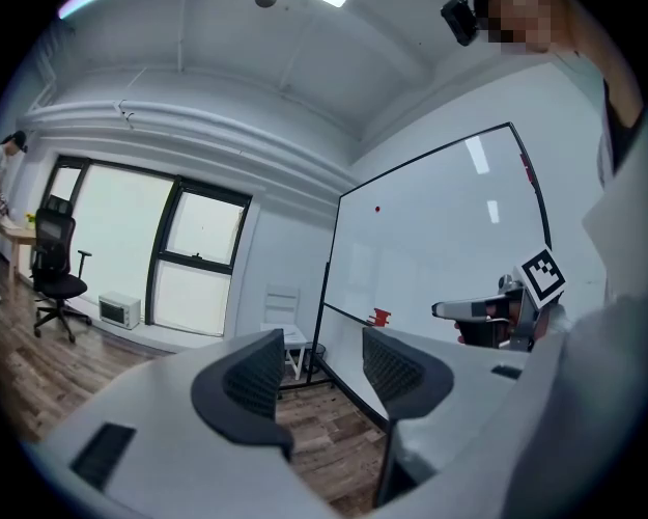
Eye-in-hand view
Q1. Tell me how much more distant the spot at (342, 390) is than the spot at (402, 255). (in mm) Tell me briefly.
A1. The spot at (342, 390) is farther from the camera than the spot at (402, 255) by 505 mm.

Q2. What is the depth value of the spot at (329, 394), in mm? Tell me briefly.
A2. From the lens, the spot at (329, 394) is about 1165 mm away.

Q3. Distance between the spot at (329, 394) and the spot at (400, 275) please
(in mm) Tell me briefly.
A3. The distance of the spot at (329, 394) from the spot at (400, 275) is about 1277 mm.

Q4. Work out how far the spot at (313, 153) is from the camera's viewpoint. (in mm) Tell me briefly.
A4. Relative to the camera, the spot at (313, 153) sits at a depth of 1245 mm.

